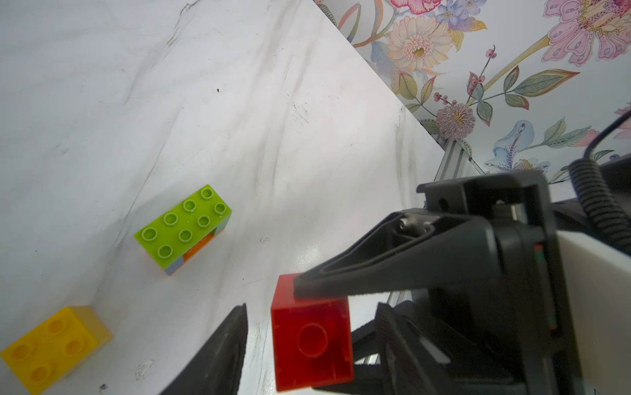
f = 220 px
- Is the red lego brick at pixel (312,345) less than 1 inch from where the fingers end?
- yes
